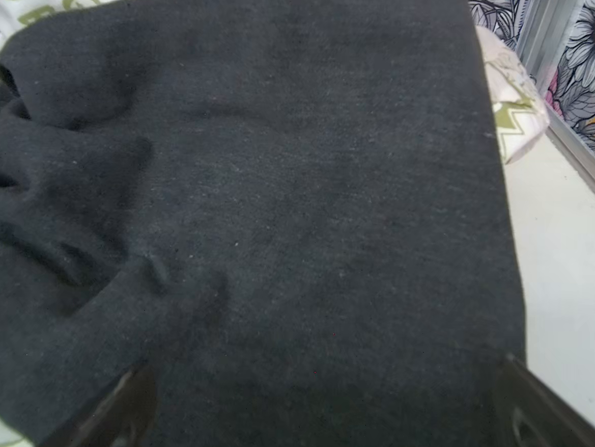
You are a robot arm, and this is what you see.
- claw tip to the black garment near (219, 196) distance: 3 inches
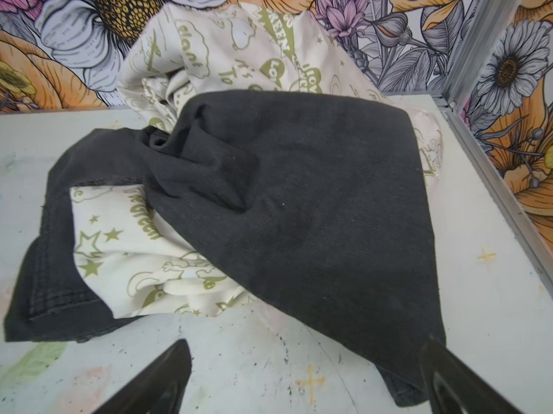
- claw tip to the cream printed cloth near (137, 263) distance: 6 inches
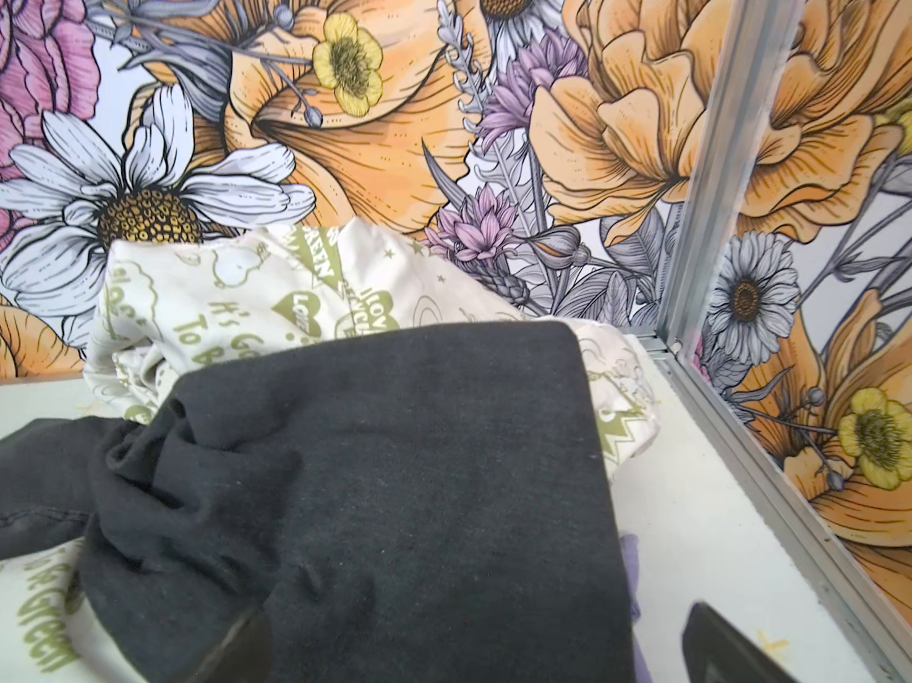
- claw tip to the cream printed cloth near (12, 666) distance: 7 inches
